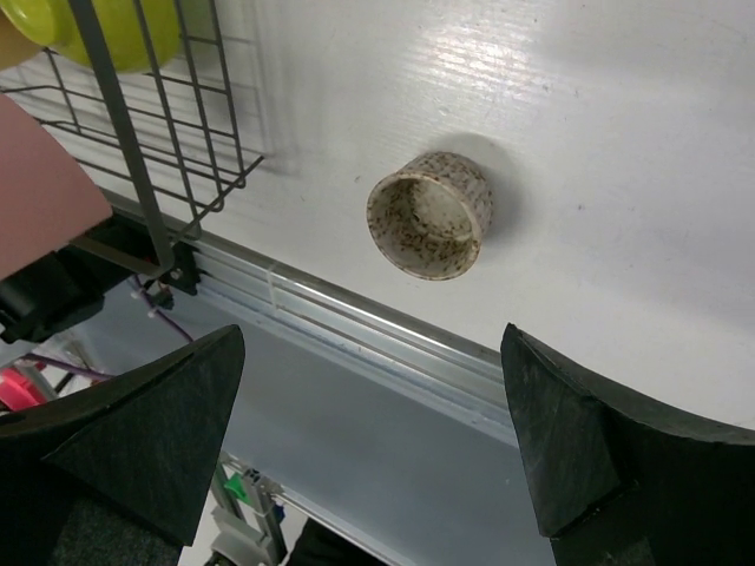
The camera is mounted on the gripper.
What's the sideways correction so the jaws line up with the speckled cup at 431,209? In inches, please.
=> 1.3 inches to the right or so.
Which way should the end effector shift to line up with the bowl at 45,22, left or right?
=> Hmm, left.
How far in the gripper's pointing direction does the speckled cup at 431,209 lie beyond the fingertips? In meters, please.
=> 0.146 meters or so.
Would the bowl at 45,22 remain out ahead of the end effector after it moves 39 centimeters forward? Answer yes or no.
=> no
